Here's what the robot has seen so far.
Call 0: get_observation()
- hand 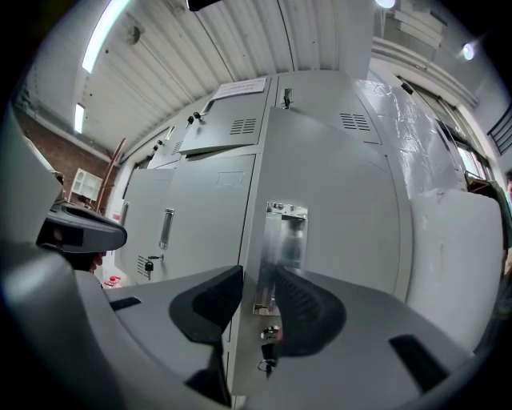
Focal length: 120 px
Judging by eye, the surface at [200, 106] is 0.479 meters from the camera.
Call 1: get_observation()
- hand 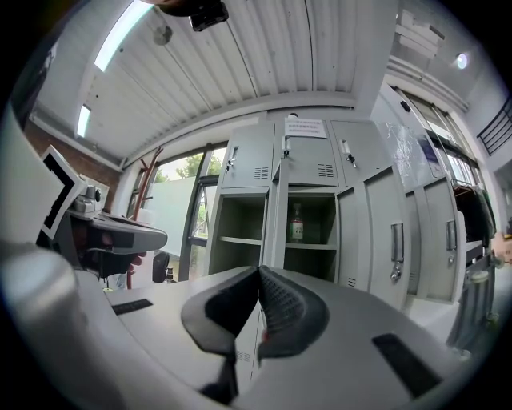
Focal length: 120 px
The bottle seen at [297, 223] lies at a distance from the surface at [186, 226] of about 1.564 meters.
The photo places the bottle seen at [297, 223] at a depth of 0.567 meters.
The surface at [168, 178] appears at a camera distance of 2.160 meters.
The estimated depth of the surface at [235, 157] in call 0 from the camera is 0.281 meters.
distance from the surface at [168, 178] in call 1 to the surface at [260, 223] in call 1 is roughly 2.403 meters
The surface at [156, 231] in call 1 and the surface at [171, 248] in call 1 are 2.094 meters apart.
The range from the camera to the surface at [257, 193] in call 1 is 0.554 meters.
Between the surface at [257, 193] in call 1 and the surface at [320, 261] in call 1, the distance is 0.572 meters.
